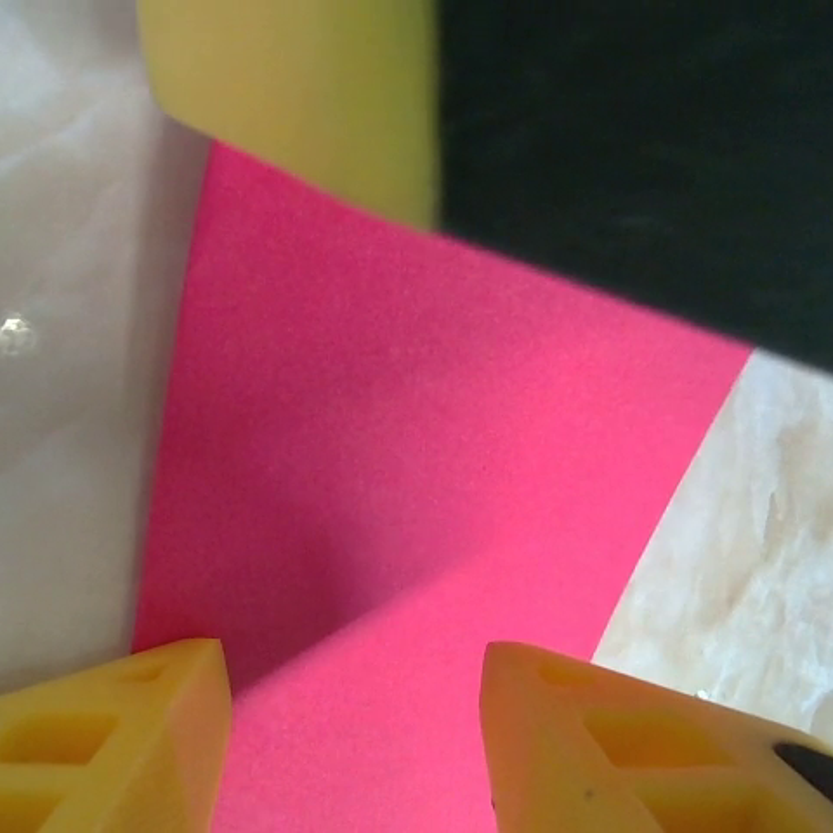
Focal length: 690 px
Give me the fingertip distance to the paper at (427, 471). roughly 34 millimeters
